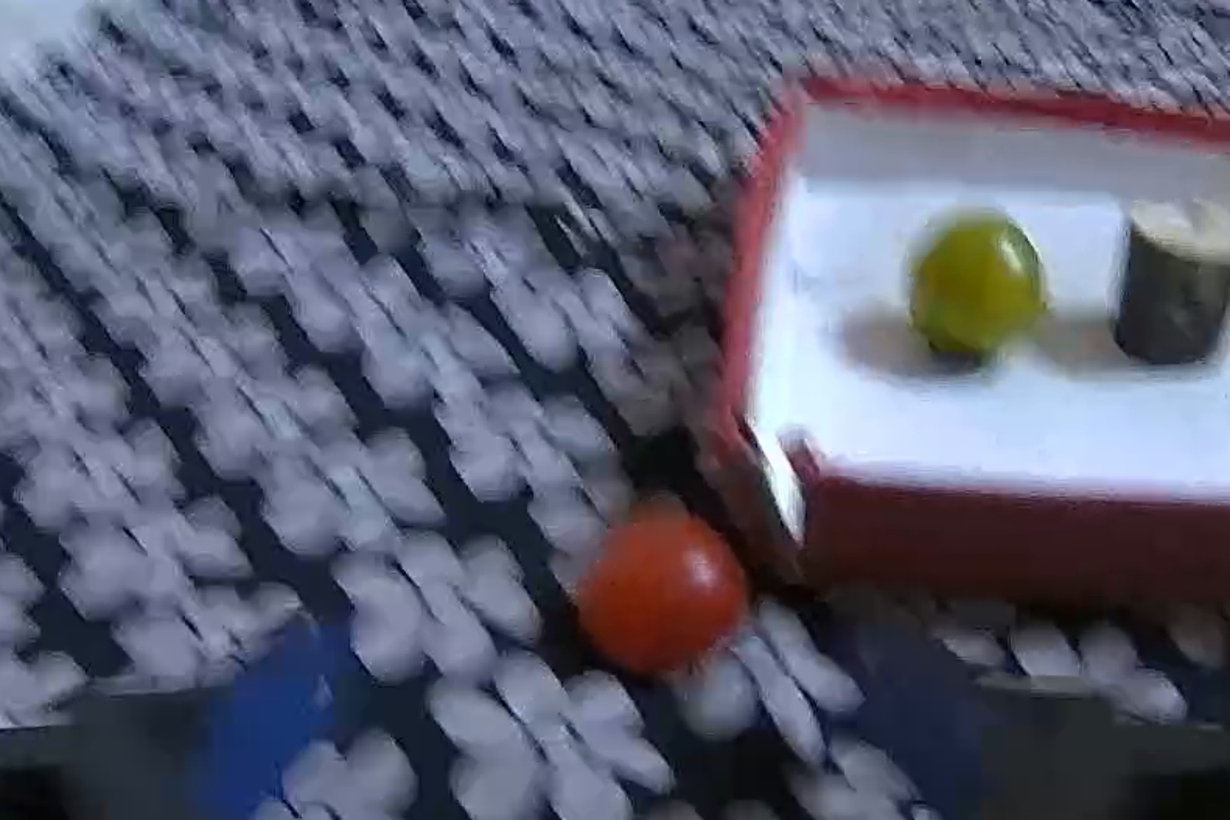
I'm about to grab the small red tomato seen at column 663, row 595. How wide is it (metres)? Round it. Approximately 0.03 m.
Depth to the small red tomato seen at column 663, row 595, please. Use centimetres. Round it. Approximately 18 cm.
